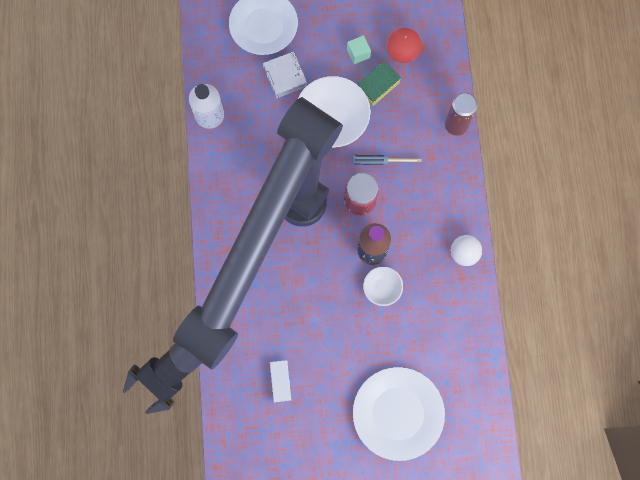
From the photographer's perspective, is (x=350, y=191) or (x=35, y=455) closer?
(x=350, y=191)

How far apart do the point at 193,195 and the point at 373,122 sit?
1.428ft

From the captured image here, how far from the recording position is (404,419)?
6.417ft

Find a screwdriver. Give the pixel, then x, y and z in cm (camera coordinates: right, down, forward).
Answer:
[379,160], at (13.1, -17.5, 206.2)

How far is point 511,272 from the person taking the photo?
2747 mm

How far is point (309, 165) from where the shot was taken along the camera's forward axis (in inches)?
65.58

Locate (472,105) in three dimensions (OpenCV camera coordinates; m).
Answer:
(0.322, -0.284, 1.972)

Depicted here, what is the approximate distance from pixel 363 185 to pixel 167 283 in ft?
3.195

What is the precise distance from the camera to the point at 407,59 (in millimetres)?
2090

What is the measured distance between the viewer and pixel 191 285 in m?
2.738

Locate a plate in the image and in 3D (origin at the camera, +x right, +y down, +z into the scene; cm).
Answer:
[398, 414], at (16.5, 36.6, 195.8)

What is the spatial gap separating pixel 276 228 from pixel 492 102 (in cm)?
139.9

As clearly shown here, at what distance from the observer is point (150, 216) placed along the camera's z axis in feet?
9.134

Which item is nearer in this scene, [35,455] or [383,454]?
[383,454]

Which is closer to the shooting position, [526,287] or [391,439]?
[391,439]

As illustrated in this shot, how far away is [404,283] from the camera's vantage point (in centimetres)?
202.4

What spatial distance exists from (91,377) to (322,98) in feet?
3.699

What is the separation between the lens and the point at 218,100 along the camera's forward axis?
2007 mm

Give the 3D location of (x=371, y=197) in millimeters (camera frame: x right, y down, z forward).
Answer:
(108, -89, 1959)
